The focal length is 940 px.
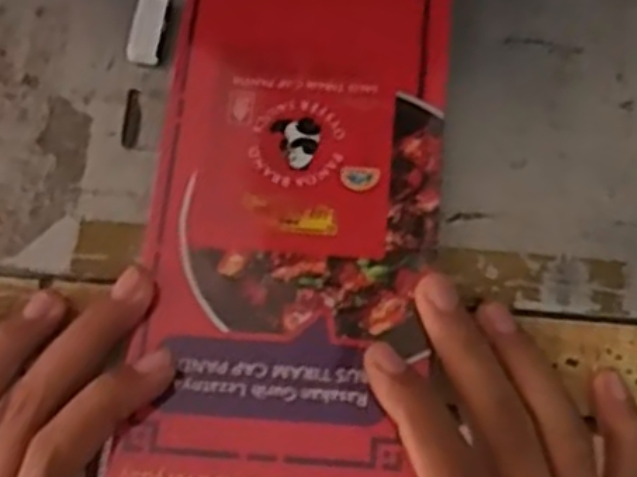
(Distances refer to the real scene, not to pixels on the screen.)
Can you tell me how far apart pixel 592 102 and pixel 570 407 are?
119 millimetres

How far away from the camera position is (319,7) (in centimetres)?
37.5

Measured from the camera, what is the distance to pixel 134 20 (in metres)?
0.375

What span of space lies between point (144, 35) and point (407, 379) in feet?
0.560

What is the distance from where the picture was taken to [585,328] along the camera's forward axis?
0.330 meters

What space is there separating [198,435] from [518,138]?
0.522ft

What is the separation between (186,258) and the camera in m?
0.338

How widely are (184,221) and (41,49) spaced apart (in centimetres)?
9.8

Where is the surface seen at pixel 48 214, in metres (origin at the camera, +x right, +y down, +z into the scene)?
(-0.099, -0.009, 0.353)

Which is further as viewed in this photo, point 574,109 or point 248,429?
point 574,109

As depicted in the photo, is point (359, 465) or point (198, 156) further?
point (198, 156)

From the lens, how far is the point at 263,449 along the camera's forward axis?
0.314m

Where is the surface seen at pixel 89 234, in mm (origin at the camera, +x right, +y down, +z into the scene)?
(-83, -1, 347)

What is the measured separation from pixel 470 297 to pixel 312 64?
11.0cm

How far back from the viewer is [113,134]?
362 millimetres

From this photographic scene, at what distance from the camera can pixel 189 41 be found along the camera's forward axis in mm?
372

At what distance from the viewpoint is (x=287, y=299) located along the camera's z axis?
333 millimetres

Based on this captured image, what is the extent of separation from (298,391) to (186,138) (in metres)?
0.105

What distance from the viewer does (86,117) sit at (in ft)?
1.200

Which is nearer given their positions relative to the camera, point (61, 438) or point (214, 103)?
point (61, 438)

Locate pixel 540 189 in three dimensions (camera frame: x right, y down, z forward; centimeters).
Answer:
(8.3, -1.8, 34.6)
